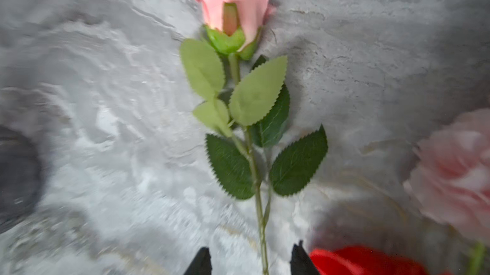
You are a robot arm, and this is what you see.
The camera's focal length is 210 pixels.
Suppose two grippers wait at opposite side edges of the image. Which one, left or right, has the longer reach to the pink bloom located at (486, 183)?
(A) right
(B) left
(B)
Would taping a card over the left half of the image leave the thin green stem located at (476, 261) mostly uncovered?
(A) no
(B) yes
(B)
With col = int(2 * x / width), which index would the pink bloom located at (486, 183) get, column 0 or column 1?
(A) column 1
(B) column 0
(A)
